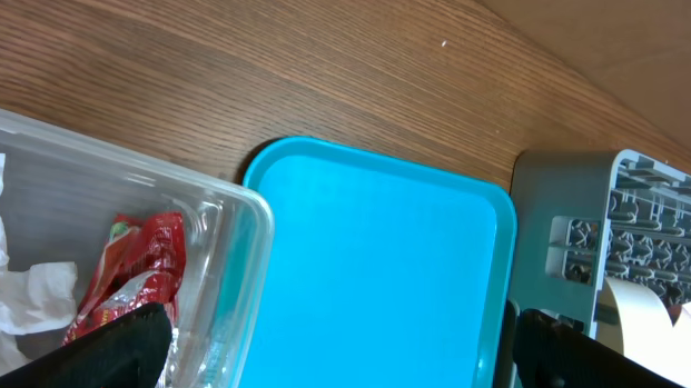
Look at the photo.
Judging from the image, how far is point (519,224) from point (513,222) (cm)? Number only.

1.0

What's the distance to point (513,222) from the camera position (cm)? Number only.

39.9

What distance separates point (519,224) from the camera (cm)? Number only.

40.4

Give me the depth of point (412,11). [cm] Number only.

35.2

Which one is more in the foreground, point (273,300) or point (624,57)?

point (273,300)

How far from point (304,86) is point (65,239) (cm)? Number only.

20.5

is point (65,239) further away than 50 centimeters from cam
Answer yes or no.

No

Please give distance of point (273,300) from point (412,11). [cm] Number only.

30.0

